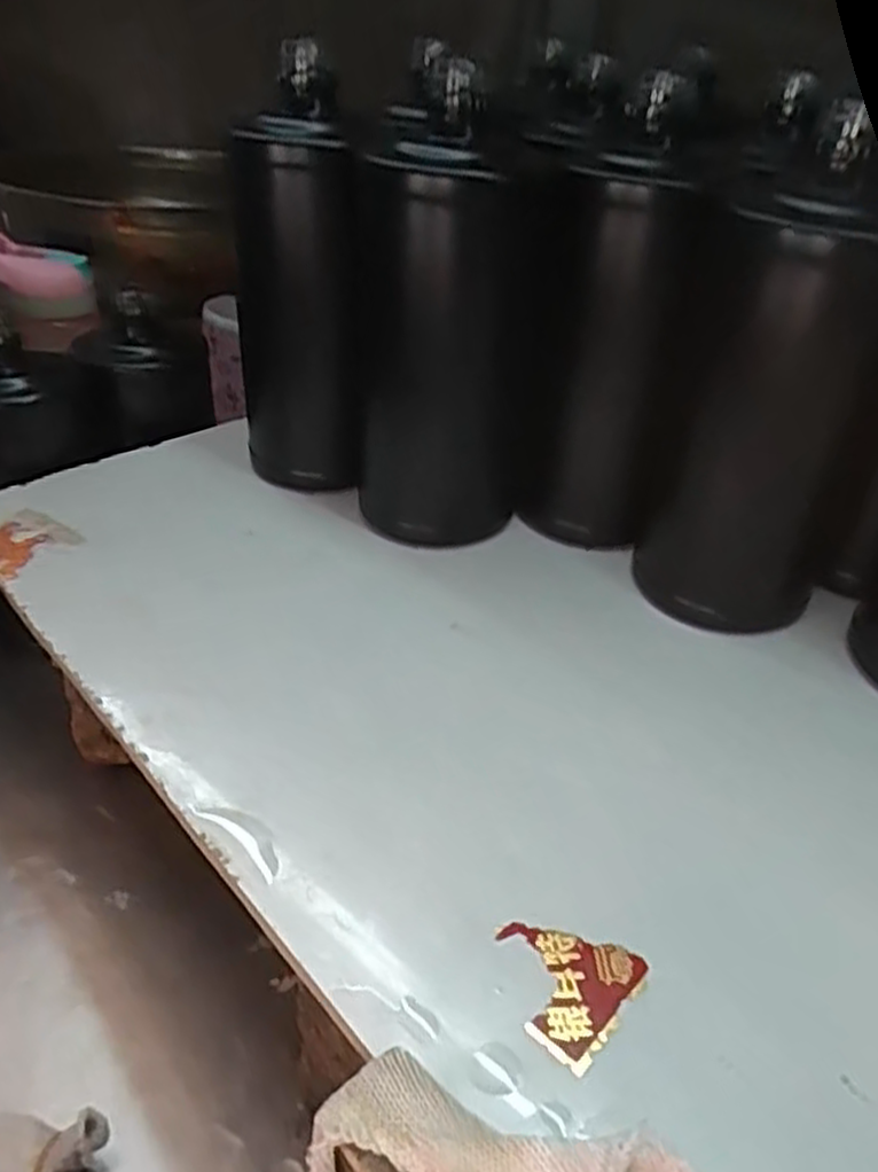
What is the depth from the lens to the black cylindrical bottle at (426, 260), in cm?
37.7
